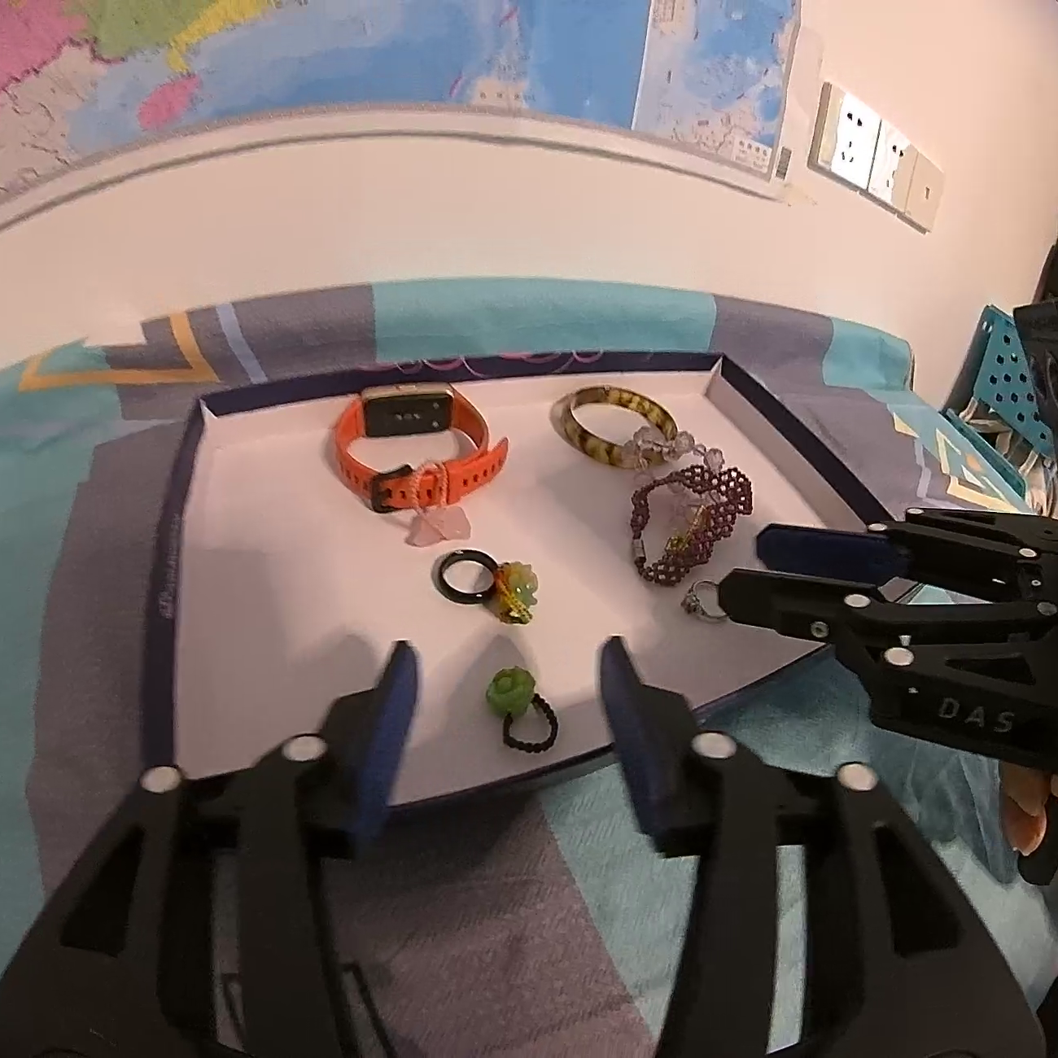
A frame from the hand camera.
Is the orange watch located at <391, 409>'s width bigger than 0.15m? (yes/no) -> no
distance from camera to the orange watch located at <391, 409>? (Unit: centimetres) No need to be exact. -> Somewhere near 22cm.
